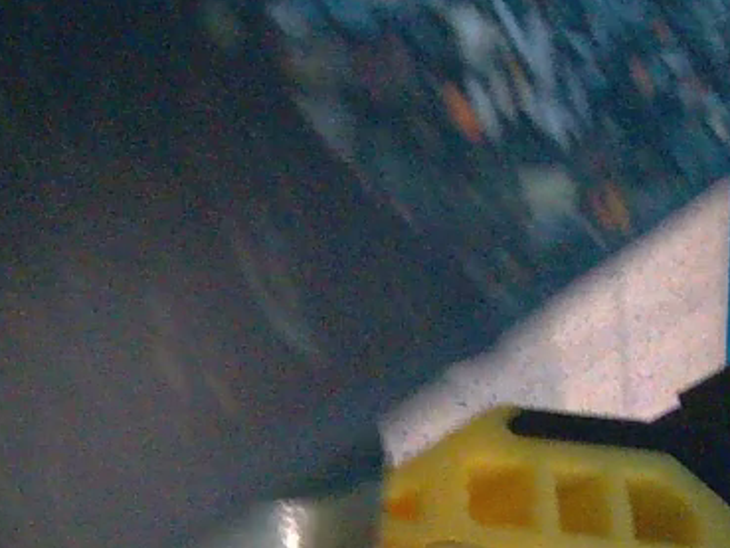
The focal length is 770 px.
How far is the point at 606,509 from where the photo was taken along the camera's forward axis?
0.373ft

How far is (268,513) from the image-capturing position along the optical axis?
8.5 centimetres

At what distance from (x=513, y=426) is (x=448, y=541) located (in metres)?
0.030

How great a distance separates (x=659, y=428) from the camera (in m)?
0.125

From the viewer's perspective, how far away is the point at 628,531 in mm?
112

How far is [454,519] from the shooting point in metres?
0.106

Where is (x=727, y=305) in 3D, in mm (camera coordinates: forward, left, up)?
(561, -253, -23)

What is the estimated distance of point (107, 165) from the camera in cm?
5.1

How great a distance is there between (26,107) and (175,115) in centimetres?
1.1

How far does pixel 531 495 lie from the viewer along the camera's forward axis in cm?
11.3

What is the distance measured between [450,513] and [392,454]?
0.114m

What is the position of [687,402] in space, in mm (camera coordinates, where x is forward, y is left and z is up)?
(156, -63, -25)

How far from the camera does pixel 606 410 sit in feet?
1.210

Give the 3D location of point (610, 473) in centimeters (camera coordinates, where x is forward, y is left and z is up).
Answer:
(11.7, -3.6, -3.0)

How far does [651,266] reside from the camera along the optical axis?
0.414 m

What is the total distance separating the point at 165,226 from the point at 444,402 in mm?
197

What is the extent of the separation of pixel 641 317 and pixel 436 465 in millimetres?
318
